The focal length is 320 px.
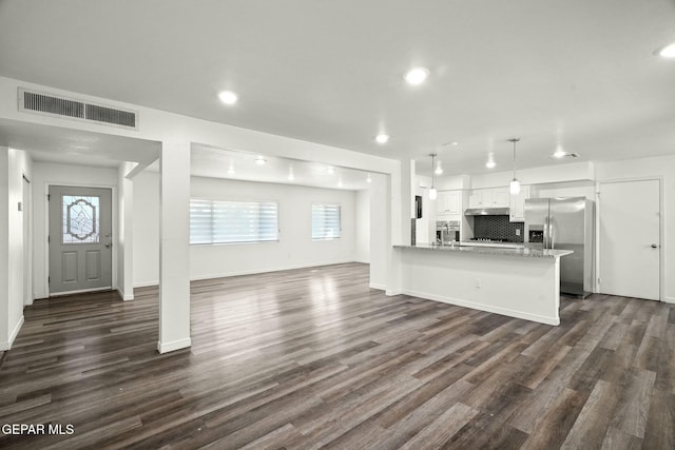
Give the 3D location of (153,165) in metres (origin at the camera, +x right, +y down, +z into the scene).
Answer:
(-3.44, -1.11, 6.03)

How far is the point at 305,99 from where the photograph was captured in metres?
3.00

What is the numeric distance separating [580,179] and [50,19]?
7508 millimetres

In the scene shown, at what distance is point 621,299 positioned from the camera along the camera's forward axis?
5.59 meters

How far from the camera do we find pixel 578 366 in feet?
9.97

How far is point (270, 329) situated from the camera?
410cm

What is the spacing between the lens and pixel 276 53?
219 cm

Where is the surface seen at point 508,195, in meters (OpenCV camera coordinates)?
(3.74, -0.65, 7.04)

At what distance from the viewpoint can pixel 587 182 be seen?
6176mm

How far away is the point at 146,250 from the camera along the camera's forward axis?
6.87 m

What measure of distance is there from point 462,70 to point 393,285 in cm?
426

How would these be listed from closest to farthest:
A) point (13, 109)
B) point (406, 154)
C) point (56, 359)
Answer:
point (13, 109), point (56, 359), point (406, 154)

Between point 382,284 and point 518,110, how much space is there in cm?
419

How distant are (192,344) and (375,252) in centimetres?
403

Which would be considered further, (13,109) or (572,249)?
(572,249)

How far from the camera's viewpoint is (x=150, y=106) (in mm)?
3189

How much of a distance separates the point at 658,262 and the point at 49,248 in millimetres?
10873

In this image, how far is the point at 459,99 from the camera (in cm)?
300

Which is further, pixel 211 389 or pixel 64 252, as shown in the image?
pixel 64 252

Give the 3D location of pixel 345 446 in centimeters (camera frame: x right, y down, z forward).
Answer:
(5, 135, 196)

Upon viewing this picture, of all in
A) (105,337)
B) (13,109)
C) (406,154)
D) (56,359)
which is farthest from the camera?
(406,154)

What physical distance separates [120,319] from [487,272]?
5.42 metres
